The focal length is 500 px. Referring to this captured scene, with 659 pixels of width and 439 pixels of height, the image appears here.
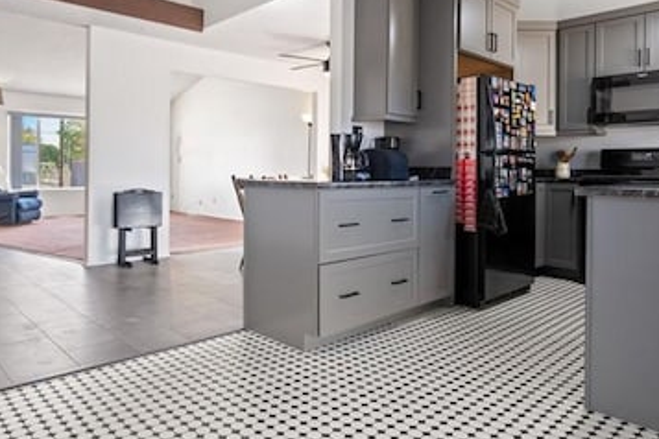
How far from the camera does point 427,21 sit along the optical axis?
3.64 meters

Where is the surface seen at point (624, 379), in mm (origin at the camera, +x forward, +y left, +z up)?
(2177, -1168, -624)

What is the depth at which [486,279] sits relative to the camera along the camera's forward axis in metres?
3.74

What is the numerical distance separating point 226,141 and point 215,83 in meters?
1.28

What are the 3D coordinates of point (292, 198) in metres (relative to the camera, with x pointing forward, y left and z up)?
(2.82, 0.22, 0.13)

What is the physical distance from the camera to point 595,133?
497cm

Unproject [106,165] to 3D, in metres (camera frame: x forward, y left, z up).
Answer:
(4.96, 2.33, 0.58)

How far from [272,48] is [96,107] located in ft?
7.10

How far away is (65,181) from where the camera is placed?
10.2m

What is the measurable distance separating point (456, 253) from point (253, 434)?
2296mm

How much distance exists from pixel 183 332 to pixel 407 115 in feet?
6.97

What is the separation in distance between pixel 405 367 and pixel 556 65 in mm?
3738

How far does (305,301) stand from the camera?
2.78 metres

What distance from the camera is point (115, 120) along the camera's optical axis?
4977mm

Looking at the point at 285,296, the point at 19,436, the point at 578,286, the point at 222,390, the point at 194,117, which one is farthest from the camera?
the point at 194,117

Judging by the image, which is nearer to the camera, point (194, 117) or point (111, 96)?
point (111, 96)

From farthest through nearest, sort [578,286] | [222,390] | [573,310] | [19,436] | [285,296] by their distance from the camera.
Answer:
1. [578,286]
2. [573,310]
3. [285,296]
4. [222,390]
5. [19,436]

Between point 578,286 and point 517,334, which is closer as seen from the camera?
point 517,334

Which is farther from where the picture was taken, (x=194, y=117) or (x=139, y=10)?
(x=194, y=117)

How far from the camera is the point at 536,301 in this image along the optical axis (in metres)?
4.02

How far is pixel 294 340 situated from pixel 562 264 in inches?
119

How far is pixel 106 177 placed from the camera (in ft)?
16.3

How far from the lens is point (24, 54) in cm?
651
